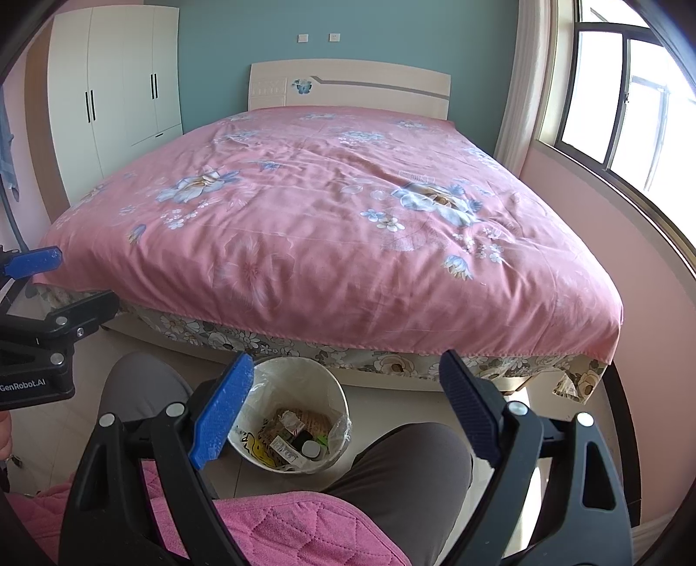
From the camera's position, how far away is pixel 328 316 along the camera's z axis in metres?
0.41

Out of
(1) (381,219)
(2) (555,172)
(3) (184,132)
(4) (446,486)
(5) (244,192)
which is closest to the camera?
(4) (446,486)

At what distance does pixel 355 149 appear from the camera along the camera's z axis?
2.765 ft

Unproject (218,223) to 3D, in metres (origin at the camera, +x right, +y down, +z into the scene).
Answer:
(-0.231, -0.113, 0.440)

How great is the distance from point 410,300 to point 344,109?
1.99 metres

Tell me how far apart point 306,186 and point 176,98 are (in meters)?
2.70

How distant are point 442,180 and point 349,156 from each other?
300 millimetres

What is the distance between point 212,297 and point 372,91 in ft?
7.25

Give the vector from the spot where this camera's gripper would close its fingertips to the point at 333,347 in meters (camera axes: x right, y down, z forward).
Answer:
(-0.023, 0.080, 0.357)

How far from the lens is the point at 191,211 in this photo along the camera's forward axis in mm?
471

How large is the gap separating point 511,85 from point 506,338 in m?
2.31

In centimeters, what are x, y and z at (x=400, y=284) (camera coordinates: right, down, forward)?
(8.3, -0.1, 39.3)

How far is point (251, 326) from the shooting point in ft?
1.48

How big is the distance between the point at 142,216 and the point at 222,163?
0.35 meters

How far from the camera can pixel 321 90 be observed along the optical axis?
6.026 ft

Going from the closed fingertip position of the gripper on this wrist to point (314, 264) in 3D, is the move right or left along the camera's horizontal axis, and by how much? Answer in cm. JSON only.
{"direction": "left", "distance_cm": 4.7}

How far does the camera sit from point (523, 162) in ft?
5.21

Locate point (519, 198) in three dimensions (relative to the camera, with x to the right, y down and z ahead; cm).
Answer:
(53.2, -26.4, 65.6)

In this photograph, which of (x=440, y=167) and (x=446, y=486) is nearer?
(x=446, y=486)

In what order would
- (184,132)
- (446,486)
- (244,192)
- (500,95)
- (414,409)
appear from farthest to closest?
(184,132)
(500,95)
(414,409)
(244,192)
(446,486)

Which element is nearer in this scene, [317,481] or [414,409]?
[317,481]

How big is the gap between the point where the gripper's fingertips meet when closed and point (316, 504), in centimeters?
14.9

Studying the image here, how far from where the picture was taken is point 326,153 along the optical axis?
2.628 feet

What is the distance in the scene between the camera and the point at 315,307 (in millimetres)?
410

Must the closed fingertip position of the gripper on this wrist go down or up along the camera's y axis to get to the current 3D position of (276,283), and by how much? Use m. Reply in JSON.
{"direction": "up", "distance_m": 0.039}

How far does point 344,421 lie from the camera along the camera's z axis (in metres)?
0.43

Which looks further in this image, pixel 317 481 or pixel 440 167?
pixel 440 167
